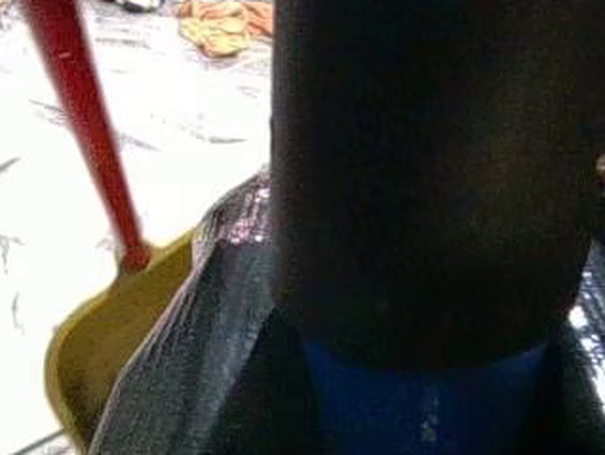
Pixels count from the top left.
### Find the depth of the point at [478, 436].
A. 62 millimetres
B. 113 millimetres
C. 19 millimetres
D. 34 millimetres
A. 62 millimetres

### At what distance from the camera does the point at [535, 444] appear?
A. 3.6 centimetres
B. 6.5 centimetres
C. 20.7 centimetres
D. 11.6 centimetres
B. 6.5 centimetres

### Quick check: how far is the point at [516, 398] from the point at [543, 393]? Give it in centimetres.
0.3 centimetres

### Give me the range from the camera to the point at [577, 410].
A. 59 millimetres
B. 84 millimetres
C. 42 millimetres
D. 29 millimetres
A. 59 millimetres

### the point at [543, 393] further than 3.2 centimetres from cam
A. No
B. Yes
B. Yes

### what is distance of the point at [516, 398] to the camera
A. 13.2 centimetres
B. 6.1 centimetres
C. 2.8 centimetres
B. 6.1 centimetres

